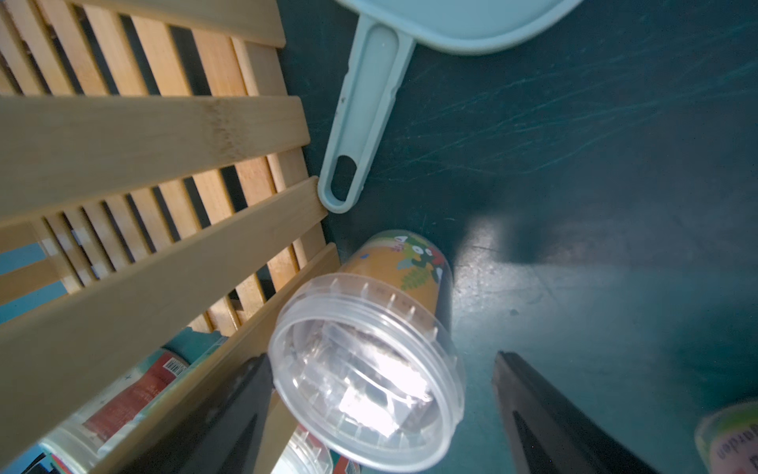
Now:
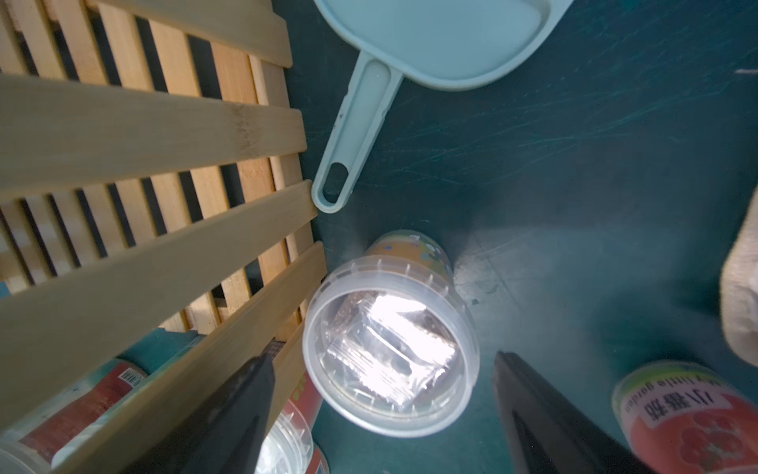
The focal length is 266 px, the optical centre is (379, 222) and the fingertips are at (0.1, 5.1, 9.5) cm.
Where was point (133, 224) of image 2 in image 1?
[150, 229]
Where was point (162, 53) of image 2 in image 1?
[147, 47]
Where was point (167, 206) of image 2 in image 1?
[176, 211]
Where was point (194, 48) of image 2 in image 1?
[178, 39]
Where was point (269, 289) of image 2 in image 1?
[280, 296]
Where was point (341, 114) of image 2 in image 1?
[343, 98]
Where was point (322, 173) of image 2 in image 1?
[328, 168]
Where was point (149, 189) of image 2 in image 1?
[157, 194]
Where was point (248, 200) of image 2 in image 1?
[250, 203]
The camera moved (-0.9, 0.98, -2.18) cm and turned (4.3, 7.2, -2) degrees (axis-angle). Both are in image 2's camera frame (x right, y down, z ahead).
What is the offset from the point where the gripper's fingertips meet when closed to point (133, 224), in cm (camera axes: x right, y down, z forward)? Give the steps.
Same point in image 1: (150, 229)
Lens distortion: small
Corrected for the turn = (150, 229) rotated by (-4.3, -7.2, 2) degrees = (83, 242)
Disparity in x = 83 - 133 = -50 px
Pixels from centre = 83 - 379 = -296 px
Depth = (focal length * move right - pixels from centre * move ahead) / disparity = (266 * (-0.9) - (-296) * (-2.18)) / (-50) = (-239.4 - 645.28) / (-50) = -884.68 / (-50) = 17.7 cm
Right of the camera = (x - centre x) * depth / focal length = (133 - 379) * 17.7 / 266 = -16.4 cm
Down from the camera = (y - centre y) * depth / focal length = (224 - 222) * 17.7 / 266 = 0.1 cm
From the fingertips = (right, down, depth) - fingertips = (-16.4, 0.1, 17.7) - (0.1, 5.1, 9.5) = (-16.5, -5.0, 8.2) cm
Would closing now pinch that exact spot? no
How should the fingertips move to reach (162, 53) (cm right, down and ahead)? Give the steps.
Same point in image 1: (147, 47)
Lens distortion: small
Corrected for the turn = (147, 47) rotated by (-4.3, -7.2, 2) degrees = (102, 46)
Disparity in x = 102 - 162 = -60 px
Pixels from centre = 102 - 379 = -277 px
Depth = (focal length * move right - pixels from centre * move ahead) / disparity = (266 * (-0.9) - (-277) * (-2.18)) / (-60) = (-239.4 - 603.86) / (-60) = -843.26 / (-60) = 14.1 cm
Right of the camera: about -11.6 cm
Down from the camera: about -8.4 cm
From the fingertips = (right, down, depth) - fingertips = (-11.6, -8.4, 14.1) - (0.1, 5.1, 9.5) = (-11.7, -13.5, 4.6) cm
Would closing now pinch that exact spot? no
